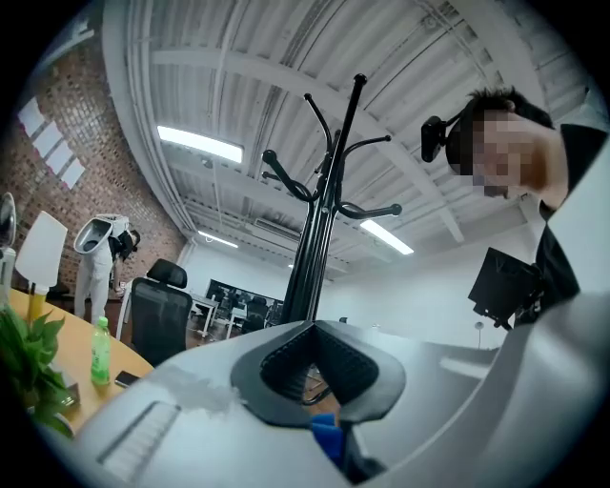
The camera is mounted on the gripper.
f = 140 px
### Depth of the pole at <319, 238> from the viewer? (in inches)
About 8.6 in.

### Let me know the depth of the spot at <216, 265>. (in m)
The camera is 4.383 m from the spot at <216, 265>.

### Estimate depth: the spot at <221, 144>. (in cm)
About 109.2 cm.

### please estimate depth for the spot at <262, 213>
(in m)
About 3.125 m from the camera.

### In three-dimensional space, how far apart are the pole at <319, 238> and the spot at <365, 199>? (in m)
I get 2.324 m.

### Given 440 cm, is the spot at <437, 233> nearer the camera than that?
Yes

